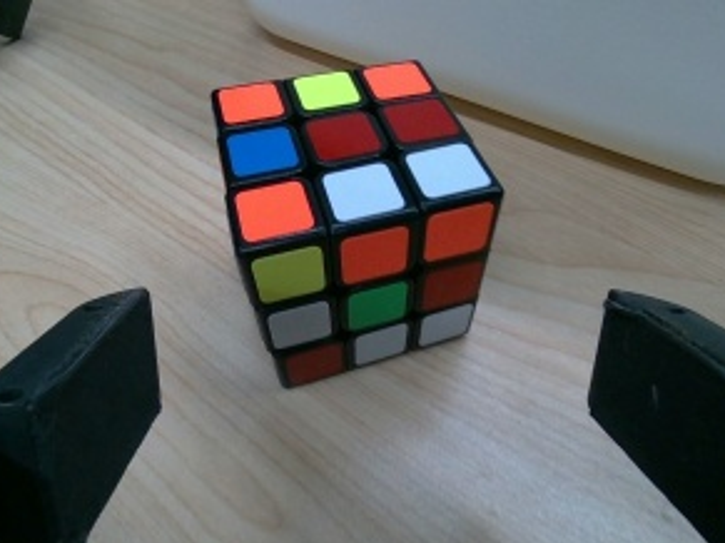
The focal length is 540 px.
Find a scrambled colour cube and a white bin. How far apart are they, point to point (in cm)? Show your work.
Scrambled colour cube: pixel (357, 217), depth ≈ 10.7 cm
White bin: pixel (601, 75), depth ≈ 17.2 cm
Gap across the image ≈ 9.8 cm
Depth gap = 17.2 - 10.7 = 6.5 cm
Total distance = √(gap across the image² + depth gap²) = √(9.8² + 6.5²) = 11.8 cm
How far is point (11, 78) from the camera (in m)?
0.247
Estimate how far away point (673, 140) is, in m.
0.175
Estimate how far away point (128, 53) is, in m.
0.258
